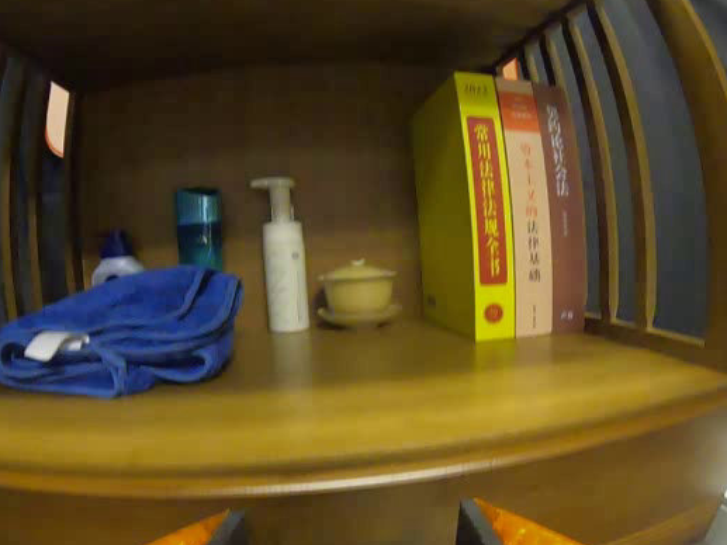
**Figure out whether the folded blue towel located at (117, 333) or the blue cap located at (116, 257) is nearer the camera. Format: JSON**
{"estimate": "folded blue towel"}

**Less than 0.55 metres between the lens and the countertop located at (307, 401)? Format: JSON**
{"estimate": true}

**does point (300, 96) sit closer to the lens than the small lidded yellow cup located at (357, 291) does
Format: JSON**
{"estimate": false}

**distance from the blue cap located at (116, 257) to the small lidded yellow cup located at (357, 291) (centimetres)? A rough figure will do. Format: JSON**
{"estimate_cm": 28}

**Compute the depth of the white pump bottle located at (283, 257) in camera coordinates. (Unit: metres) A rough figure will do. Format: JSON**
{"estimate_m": 0.51}

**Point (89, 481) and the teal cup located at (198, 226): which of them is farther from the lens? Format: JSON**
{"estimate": "teal cup located at (198, 226)"}

